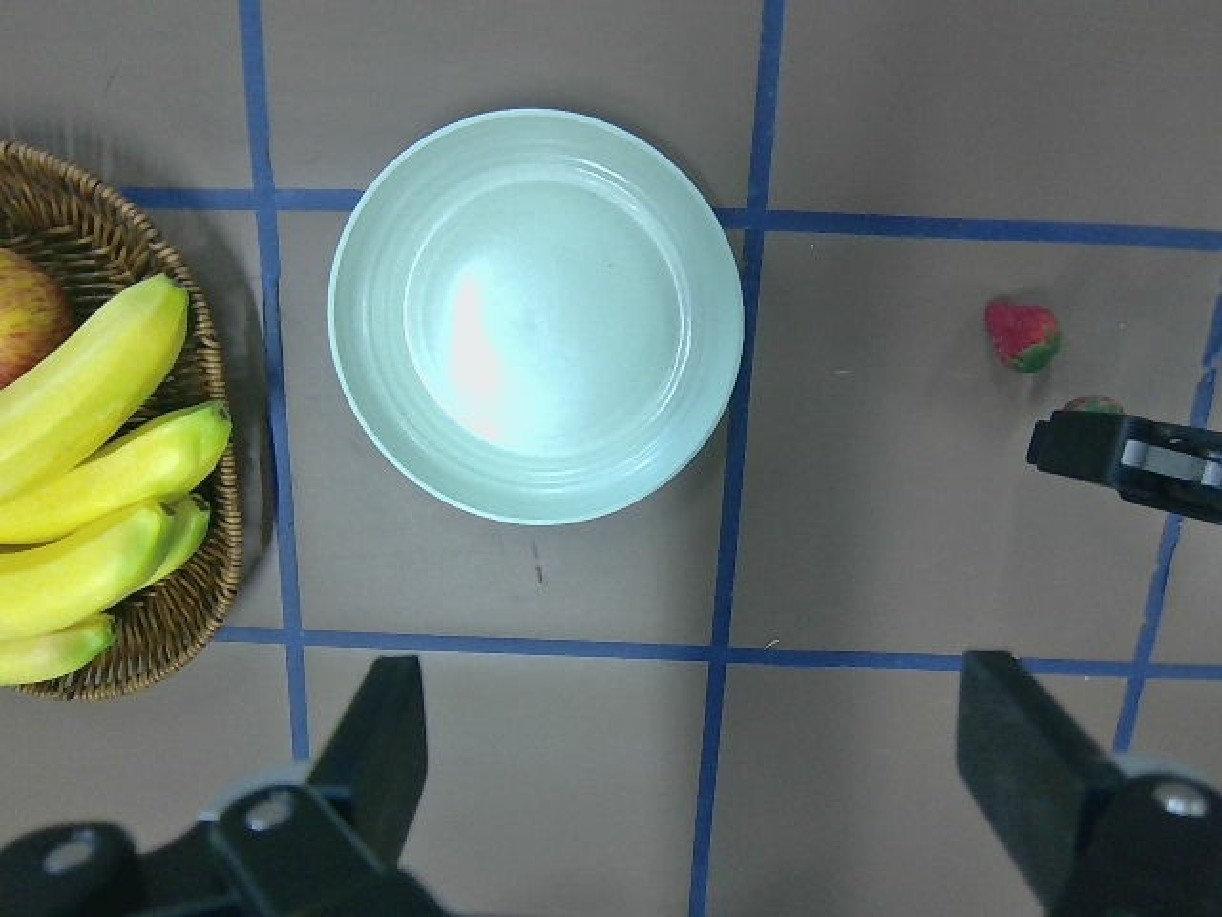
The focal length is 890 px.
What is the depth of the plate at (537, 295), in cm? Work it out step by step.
True size ≈ 19.6 cm
Edge pixels: (535, 109), (535, 524)
Apparent size = 524 - 109 = 415 px
Distance = focal length × true size / apparent size = 890 × 19.6 / 415 = 42.0 cm
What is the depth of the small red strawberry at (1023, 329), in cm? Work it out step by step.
True size ≈ 3.1 cm
Edge pixels: (1023, 306), (1023, 371)
Apparent size = 371 - 306 = 65 px
Distance = focal length × true size / apparent size = 890 × 3.1 / 65 = 42.4 cm
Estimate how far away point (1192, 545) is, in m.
0.482
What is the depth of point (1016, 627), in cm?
49.7
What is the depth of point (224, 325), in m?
0.449
